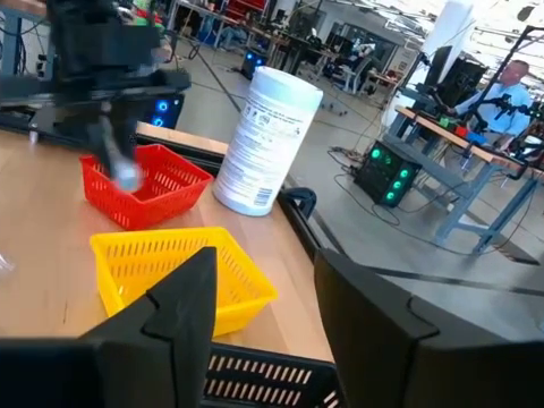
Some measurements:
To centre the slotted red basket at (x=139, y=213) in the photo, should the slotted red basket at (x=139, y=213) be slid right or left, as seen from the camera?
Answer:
right
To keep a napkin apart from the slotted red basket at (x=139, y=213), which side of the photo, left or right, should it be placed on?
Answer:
right
